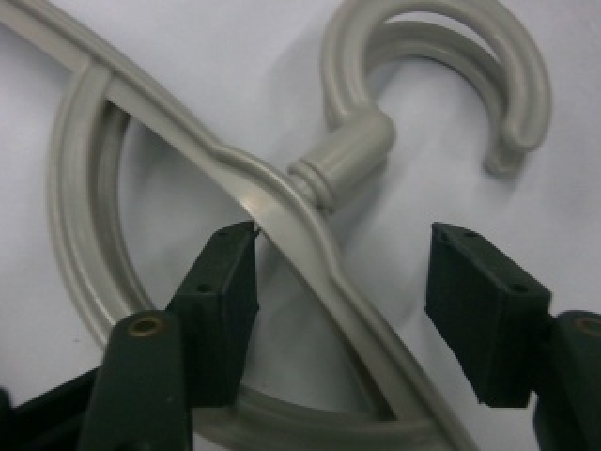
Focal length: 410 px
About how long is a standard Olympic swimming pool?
A standard Olympic swimming pool is 50 metres long.

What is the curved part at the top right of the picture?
A hanger's hook

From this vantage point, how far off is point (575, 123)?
Around 13.2 centimeters.

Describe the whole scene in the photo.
A grey clothes hanger lies on a plain, pale surface, with its hook towards the top right. Two dark gripper fingers reach in from the bottom of the view, one on each side of part of the hanger.

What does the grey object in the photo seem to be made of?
It seems to be made of smooth, hard plastic.

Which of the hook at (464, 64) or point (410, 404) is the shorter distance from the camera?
Should be point (410, 404).

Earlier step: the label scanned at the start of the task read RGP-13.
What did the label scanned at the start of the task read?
The label read RGP-13.

